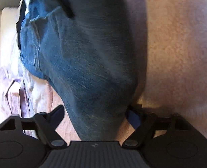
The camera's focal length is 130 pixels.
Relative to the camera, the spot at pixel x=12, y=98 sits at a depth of 665 mm.
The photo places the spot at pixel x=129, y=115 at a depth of 118 mm.
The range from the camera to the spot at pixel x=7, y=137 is 52 mm.
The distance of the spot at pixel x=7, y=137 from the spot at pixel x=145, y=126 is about 90 mm.
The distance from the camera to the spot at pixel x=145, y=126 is 79 mm.
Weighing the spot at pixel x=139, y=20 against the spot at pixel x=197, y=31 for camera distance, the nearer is the spot at pixel x=197, y=31.
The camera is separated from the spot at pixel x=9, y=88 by 654 mm.
